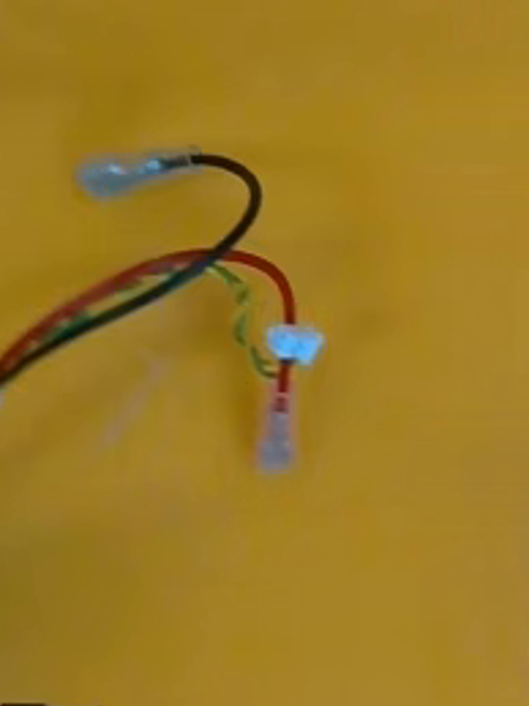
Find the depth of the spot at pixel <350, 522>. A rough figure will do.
9 inches.
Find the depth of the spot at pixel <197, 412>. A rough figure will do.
8 inches.
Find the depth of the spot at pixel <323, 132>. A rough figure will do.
7 inches.
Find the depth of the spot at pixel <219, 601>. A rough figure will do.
9 inches.
